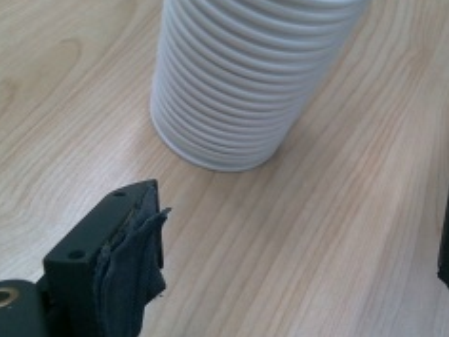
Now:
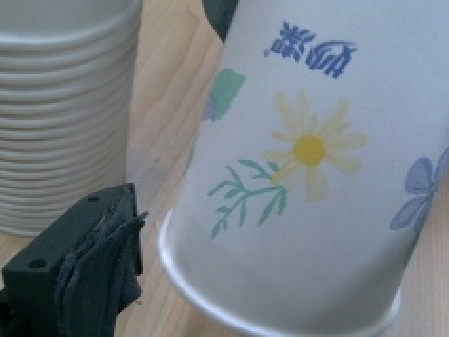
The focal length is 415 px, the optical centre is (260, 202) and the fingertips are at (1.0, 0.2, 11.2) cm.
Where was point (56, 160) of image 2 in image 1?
[261, 103]
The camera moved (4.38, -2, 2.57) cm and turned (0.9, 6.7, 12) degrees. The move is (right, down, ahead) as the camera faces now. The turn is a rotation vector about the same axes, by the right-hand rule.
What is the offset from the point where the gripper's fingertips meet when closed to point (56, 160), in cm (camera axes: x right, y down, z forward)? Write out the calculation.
Match in image 1: (261, 103)
Lens distortion: small
Corrected for the turn = (261, 103) rotated by (-0.9, -6.7, -12) degrees = (193, 116)
Disparity in x = 193 - 56 = 137 px
Pixels from centre = 193 - 260 = -67 px
Depth = (focal length × move right - pixels from centre × move ahead) / disparity = (415 × 4.38 - (-67) × 2.57) / 137 = (1817.7 - (-172.19)) / 137 = 1989.89 / 137 = 14.5 cm
Right of the camera = (x - centre x) × depth / focal length = (56 - 260) × 14.5 / 415 = -7.1 cm
Down from the camera = (y - centre y) × depth / focal length = (160 - 202) × 14.5 / 415 = -1.5 cm
Offset = (right, down, depth) - fingertips = (-7.1, -1.5, 14.5) - (1.0, 0.2, 11.2) = (-8.1, -1.7, 3.3) cm
Would the fingertips close on that exact spot? no
